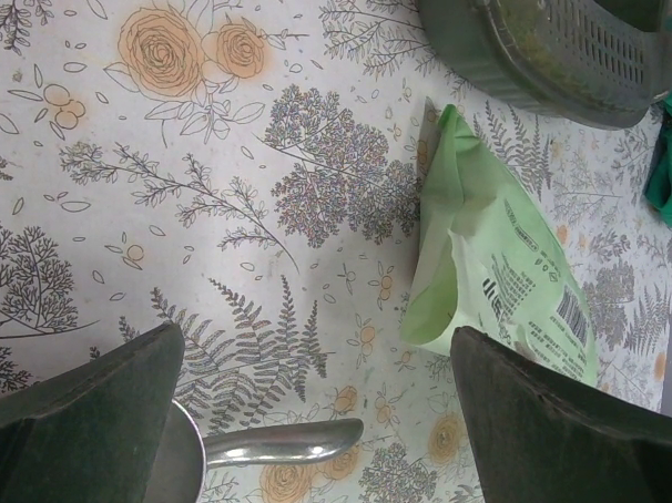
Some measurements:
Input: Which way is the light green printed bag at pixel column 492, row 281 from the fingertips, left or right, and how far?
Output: The side offset from the fingertips to the light green printed bag at pixel column 492, row 281 works out to 11.4 cm to the right.
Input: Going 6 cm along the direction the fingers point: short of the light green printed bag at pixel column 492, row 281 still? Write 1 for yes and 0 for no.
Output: 1
